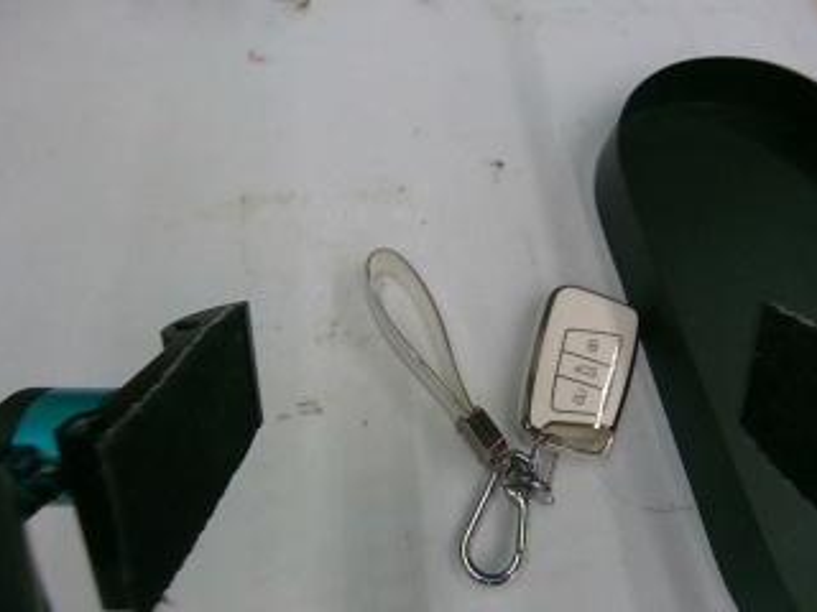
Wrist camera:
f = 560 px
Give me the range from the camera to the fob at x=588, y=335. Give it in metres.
0.213
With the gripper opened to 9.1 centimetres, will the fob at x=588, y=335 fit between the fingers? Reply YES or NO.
YES
